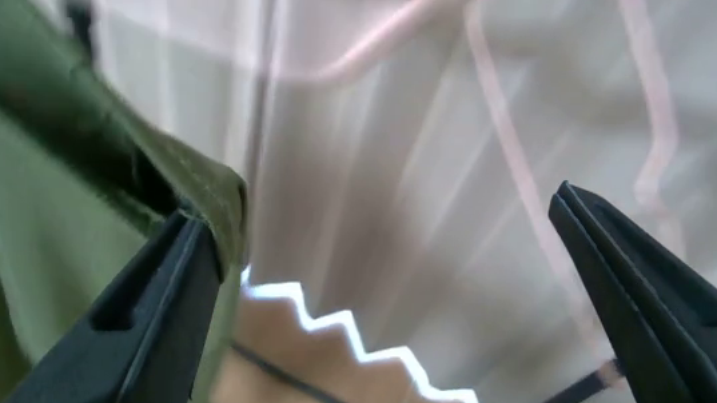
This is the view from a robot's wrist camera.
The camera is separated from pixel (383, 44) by 63.3 cm.
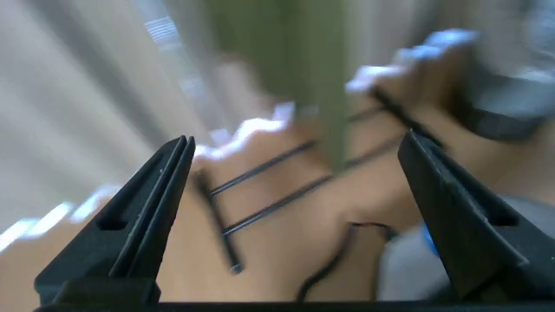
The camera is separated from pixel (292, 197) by 92.7 cm.
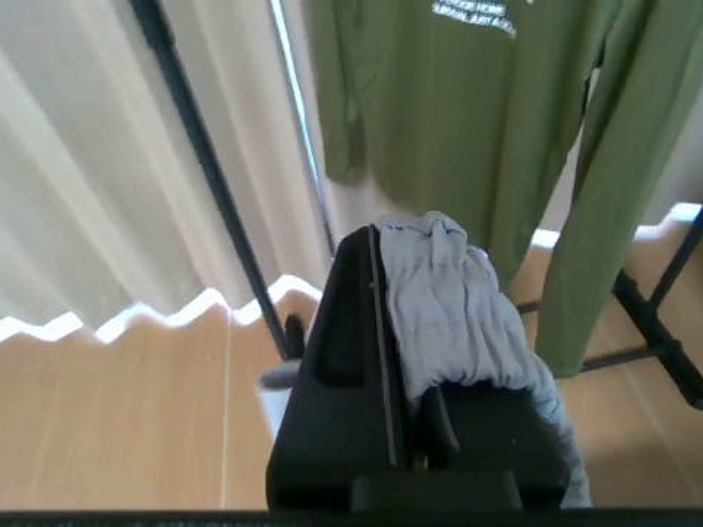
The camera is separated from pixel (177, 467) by 95.8 cm.
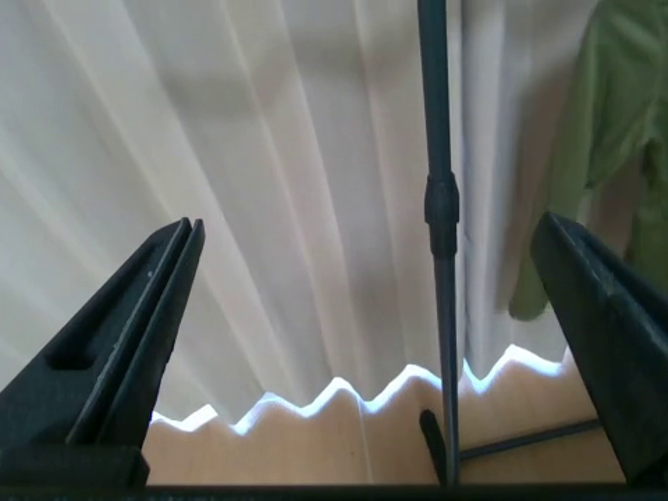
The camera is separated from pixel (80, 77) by 58.5 cm.
